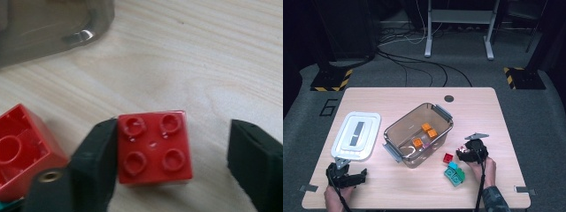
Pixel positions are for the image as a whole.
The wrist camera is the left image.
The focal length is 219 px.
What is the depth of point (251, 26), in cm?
14.5
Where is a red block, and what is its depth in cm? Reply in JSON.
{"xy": [153, 148], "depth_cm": 8.5}
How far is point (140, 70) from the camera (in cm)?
13.5
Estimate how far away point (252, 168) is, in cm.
7.4
